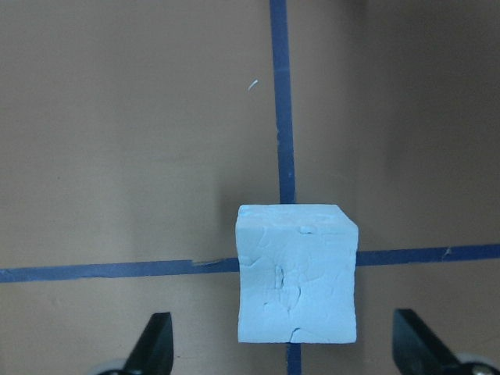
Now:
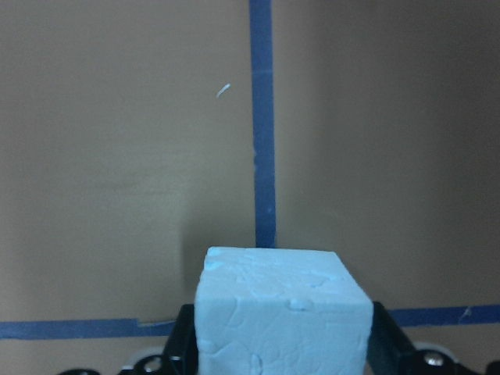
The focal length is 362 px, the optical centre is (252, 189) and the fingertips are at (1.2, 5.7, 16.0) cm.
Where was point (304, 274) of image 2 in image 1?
[311, 216]
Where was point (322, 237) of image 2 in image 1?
[331, 195]
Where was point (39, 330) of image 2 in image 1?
[118, 270]
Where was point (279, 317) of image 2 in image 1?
[294, 239]
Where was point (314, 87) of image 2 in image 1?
[322, 79]
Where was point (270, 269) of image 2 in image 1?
[286, 214]
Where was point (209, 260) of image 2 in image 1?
[242, 211]
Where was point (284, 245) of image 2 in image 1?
[301, 201]
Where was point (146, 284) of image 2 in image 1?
[197, 233]
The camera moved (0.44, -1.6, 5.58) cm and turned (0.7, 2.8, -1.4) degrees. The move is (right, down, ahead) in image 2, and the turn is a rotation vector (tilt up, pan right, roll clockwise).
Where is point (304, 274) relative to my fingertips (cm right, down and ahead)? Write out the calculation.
In image 1: (311, 216)
Lens distortion: small
Without the rotation = (311, 216) rotated by (-0.7, -2.8, 1.4) degrees = (292, 221)
Disparity in y = 221 - 274 = -53 px
Pixels from centre = 221 - 189 = 32 px
Depth = (focal length × move down - pixels from centre × move ahead) / disparity = (362 × (-1.6) - 32 × 5.58) / (-53) = (-579.2 - 178.56) / (-53) = -757.76 / (-53) = 14.3 cm
Right of the camera = (x - centre x) × depth / focal length = (304 - 252) × 14.3 / 362 = 2.1 cm
Down from the camera = (y - centre y) × depth / focal length = (274 - 189) × 14.3 / 362 = 3.4 cm
Offset = (right, down, depth) - fingertips = (2.1, 3.4, 14.3) - (1.2, 5.7, 16.0) = (0.9, -2.3, -1.7) cm
Between the fingers? no
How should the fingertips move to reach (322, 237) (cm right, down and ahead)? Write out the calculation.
In image 1: (331, 195)
Lens distortion: small
Without the rotation = (331, 195) rotated by (-0.7, -2.8, 1.4) degrees = (312, 201)
Disparity in y = 201 - 237 = -36 px
Pixels from centre = 201 - 189 = 12 px
Depth = (focal length × move down - pixels from centre × move ahead) / disparity = (362 × (-1.6) - 12 × 5.58) / (-36) = (-579.2 - 66.96) / (-36) = -646.16 / (-36) = 17.9 cm
Right of the camera = (x - centre x) × depth / focal length = (322 - 252) × 17.9 / 362 = 3.5 cm
Down from the camera = (y - centre y) × depth / focal length = (237 - 189) × 17.9 / 362 = 2.4 cm
Offset = (right, down, depth) - fingertips = (3.5, 2.4, 17.9) - (1.2, 5.7, 16.0) = (2.3, -3.3, 1.9) cm
Between the fingers? no
